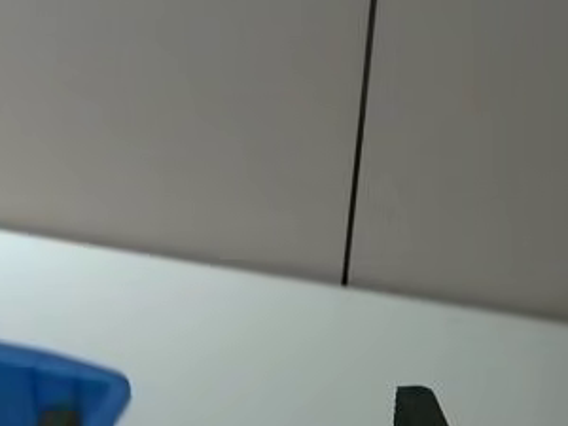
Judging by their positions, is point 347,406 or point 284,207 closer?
point 347,406

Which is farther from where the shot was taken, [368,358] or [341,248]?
[341,248]

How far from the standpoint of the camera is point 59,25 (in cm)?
52.7

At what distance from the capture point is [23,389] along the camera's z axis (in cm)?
36.2

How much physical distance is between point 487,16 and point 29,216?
383 mm

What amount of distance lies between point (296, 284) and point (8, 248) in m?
0.233

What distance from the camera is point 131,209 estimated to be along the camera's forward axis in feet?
1.910

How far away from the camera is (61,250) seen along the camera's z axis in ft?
1.922

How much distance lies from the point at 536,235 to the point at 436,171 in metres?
0.080

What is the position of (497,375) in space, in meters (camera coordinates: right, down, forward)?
(0.133, 0.103, 0.479)

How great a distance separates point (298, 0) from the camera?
19.04 inches

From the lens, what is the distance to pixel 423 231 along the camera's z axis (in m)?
0.535

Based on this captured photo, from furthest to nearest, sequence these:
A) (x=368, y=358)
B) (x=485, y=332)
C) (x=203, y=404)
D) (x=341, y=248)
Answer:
(x=341, y=248)
(x=485, y=332)
(x=368, y=358)
(x=203, y=404)

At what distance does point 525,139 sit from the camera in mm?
489

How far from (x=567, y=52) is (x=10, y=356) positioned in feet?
1.185

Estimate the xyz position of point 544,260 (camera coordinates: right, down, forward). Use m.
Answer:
(0.176, 0.033, 0.523)

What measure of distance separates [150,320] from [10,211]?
18.5cm

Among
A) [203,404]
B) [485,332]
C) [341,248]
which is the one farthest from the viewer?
[341,248]

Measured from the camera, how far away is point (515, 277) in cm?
53.4

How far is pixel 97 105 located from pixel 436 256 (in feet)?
0.887

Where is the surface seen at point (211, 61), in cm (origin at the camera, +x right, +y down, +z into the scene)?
(-5.1, -10.4, 51.5)

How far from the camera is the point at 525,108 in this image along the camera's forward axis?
0.481m

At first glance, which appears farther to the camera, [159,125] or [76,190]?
[76,190]
